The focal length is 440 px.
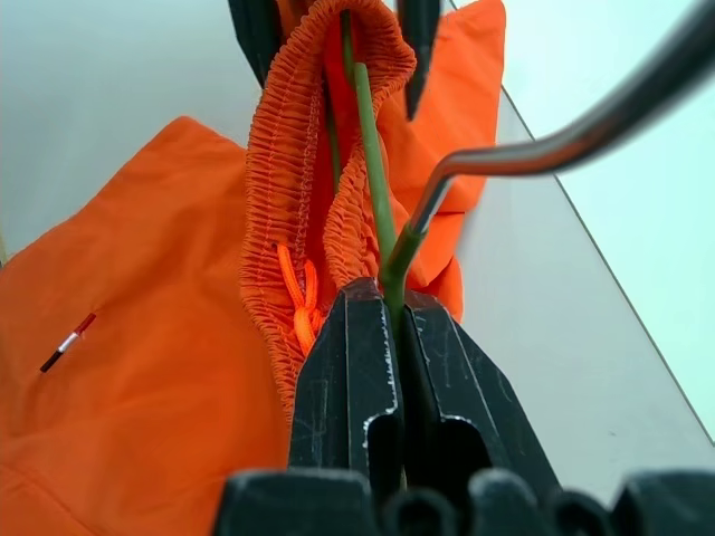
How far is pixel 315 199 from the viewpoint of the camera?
0.461 feet

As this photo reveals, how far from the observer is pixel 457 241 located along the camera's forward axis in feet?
0.871

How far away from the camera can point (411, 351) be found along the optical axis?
0.223 ft

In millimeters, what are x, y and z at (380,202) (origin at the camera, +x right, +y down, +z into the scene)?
(7, -16, 105)

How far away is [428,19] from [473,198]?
114 millimetres

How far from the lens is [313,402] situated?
6.0cm

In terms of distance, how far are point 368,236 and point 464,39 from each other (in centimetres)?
24.6

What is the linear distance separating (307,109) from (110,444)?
16.7cm

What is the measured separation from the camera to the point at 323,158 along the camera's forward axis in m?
0.143

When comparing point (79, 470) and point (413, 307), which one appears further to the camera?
point (79, 470)

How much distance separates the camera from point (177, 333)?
0.720 feet

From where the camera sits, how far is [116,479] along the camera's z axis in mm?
188

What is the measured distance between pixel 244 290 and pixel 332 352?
0.244 feet

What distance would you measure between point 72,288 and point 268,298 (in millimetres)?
140

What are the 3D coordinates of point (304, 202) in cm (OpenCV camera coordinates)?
(-1.5, -2.0, 13.9)

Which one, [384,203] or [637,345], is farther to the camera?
[637,345]

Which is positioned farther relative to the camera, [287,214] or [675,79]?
[287,214]

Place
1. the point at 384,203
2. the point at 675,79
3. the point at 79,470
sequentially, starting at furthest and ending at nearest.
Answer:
the point at 79,470
the point at 384,203
the point at 675,79

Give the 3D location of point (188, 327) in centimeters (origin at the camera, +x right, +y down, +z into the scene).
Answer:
(-8.3, 3.0, 22.2)

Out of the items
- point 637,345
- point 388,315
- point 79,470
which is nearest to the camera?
point 388,315

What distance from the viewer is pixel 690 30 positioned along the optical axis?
0.166 feet

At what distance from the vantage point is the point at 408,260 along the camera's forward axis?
85 millimetres

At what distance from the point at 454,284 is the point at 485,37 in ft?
0.622
